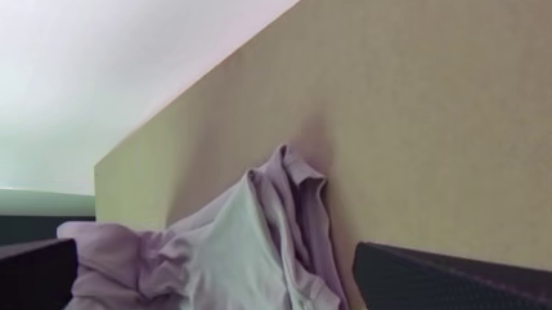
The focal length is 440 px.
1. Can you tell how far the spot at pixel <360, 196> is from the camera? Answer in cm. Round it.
36
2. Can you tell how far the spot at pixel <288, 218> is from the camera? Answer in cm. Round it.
38
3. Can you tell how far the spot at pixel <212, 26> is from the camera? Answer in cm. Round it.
51
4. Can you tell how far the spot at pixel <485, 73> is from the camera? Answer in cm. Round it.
27
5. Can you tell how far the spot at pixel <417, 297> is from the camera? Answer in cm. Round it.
8
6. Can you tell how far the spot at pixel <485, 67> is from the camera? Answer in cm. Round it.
27
